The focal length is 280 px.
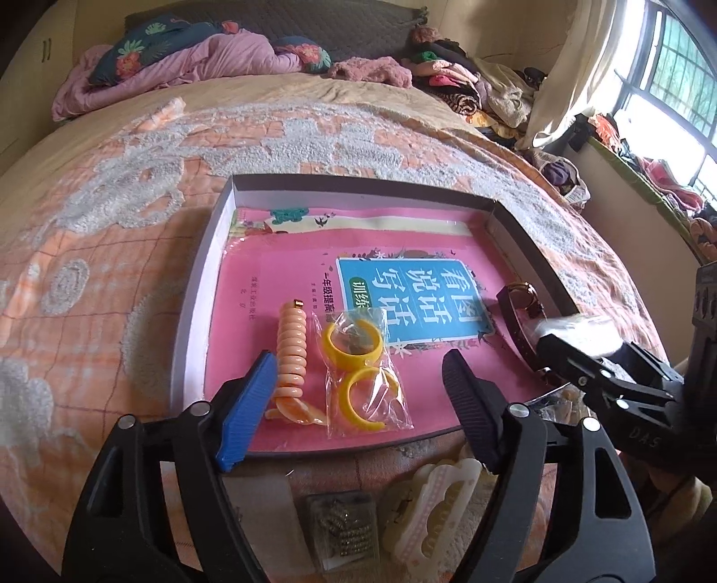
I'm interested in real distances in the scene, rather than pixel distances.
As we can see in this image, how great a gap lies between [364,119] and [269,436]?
633mm

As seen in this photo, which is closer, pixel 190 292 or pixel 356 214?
pixel 190 292

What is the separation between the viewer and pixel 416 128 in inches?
22.41

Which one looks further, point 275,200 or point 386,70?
point 386,70

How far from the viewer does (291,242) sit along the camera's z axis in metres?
0.231

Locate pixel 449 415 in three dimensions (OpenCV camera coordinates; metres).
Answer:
(0.058, 0.083, 0.156)

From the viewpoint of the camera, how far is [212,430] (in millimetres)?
63

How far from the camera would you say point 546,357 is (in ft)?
0.424

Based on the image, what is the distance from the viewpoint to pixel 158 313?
0.161 metres

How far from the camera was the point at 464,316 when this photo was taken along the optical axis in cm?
21.2

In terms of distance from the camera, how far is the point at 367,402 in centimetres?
14.6

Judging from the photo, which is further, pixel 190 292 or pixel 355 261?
pixel 355 261

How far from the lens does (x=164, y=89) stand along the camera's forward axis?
76.1cm

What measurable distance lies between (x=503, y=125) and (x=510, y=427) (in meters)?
1.793

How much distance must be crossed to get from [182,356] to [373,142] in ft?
1.507

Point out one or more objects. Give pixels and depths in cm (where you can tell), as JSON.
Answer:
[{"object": "shallow tray", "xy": [197, 323], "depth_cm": 14.5}, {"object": "brown watch", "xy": [520, 305], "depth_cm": 21.6}, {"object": "orange spiral bracelet", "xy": [291, 354]}]

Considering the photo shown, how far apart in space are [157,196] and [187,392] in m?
0.249

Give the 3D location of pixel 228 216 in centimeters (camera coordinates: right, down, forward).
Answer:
(-11.5, -6.2, 22.1)
